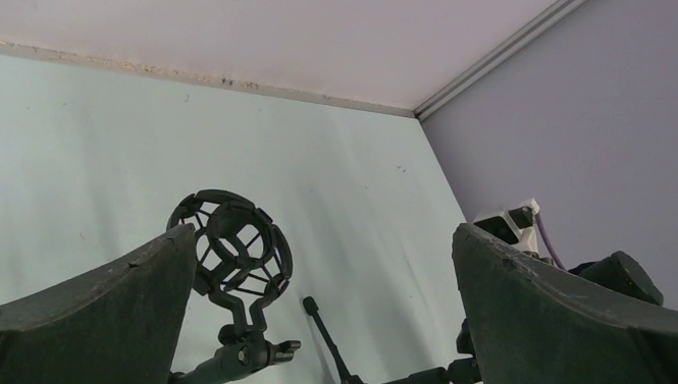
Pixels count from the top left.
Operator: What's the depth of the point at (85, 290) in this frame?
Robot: From the viewpoint of this photo, the point at (85, 290) is 8.7 centimetres away.
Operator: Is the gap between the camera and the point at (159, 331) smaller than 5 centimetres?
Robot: no
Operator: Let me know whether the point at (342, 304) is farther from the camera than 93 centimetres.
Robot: no
